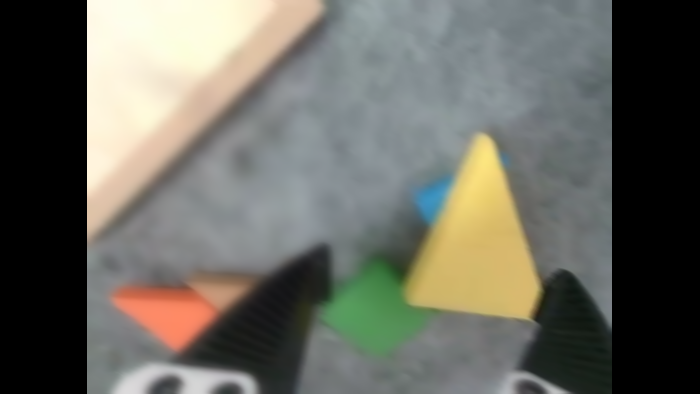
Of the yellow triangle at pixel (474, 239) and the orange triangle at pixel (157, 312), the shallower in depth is the yellow triangle.
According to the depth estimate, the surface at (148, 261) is 15.0 centimetres from the camera.
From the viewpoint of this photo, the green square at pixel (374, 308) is 15.5 centimetres away.
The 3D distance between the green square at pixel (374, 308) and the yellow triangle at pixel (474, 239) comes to 5.3 centimetres.
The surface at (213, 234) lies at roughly 14.8 centimetres from the camera.
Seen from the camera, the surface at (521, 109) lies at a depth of 13.5 centimetres.
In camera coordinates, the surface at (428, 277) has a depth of 13.4 centimetres.
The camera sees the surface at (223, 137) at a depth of 13.2 centimetres.
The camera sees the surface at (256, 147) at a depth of 13.5 centimetres.
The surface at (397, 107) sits 13.2 centimetres from the camera.
